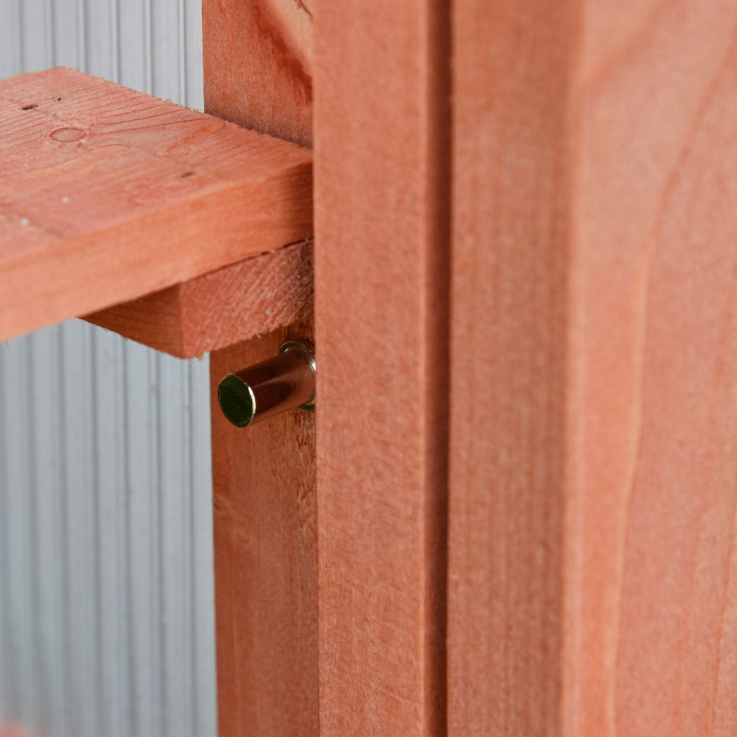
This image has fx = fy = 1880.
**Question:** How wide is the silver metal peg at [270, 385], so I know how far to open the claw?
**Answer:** 0.3 inches

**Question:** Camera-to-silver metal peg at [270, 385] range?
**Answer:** 10.5 inches

